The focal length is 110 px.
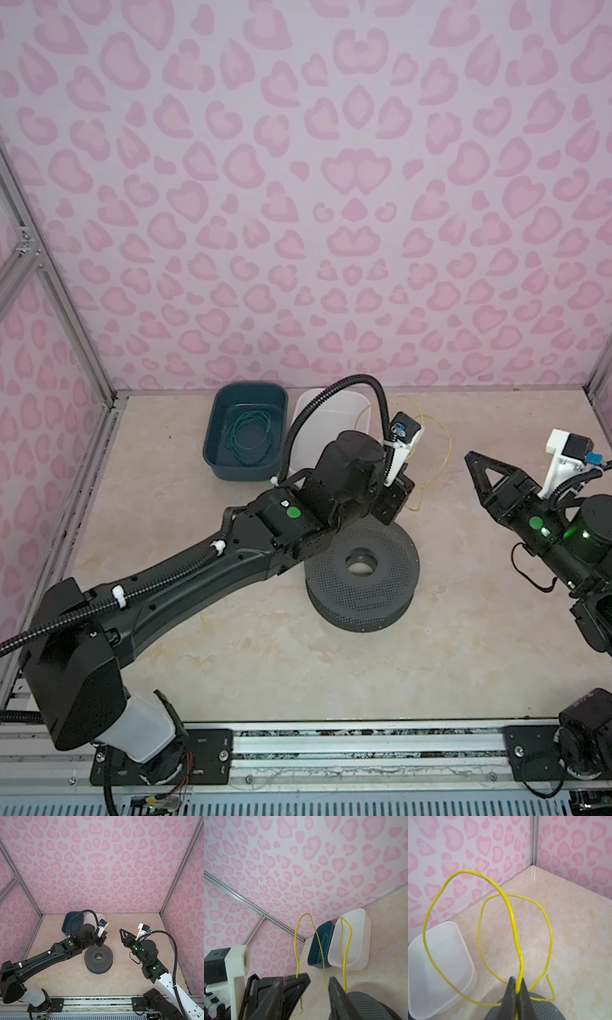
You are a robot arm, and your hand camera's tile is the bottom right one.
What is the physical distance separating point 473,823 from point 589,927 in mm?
553

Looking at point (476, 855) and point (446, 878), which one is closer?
point (446, 878)

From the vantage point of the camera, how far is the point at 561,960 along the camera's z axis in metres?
0.352

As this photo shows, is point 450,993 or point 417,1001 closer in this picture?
point 417,1001

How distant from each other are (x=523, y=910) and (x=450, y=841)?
35.4 cm

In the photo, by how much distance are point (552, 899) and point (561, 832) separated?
0.305m

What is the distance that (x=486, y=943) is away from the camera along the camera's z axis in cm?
42.4

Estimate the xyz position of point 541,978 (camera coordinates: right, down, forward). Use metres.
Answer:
(0.094, 0.166, 0.332)

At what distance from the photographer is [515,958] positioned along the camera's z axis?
1.238ft

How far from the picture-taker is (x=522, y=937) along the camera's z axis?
41.8 cm

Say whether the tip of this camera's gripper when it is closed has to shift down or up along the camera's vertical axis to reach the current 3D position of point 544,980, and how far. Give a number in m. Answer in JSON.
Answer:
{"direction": "down", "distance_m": 0.119}

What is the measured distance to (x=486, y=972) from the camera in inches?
14.35

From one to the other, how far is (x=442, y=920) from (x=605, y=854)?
741 mm

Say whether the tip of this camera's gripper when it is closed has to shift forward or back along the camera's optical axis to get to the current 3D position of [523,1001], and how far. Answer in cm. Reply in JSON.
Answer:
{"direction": "back", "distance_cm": 2.7}

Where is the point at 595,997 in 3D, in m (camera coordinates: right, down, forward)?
(0.224, 0.195, 0.287)

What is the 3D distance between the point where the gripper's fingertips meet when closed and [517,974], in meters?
0.278

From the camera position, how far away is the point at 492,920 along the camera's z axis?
48.2cm

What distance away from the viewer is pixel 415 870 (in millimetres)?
386

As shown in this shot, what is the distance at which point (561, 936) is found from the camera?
399 millimetres

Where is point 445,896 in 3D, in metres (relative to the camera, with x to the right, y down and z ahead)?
(-0.265, -0.083, 0.487)

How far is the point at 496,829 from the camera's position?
48.7cm

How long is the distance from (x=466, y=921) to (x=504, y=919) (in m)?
0.162

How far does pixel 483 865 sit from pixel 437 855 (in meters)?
0.177

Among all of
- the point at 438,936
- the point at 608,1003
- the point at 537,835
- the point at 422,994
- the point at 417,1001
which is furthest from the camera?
the point at 537,835

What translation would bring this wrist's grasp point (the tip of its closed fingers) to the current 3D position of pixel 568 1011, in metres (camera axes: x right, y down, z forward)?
(0.145, 0.168, 0.186)

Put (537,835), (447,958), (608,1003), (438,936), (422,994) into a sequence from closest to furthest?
(608,1003) → (422,994) → (447,958) → (438,936) → (537,835)

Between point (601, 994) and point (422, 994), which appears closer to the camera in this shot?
point (601, 994)
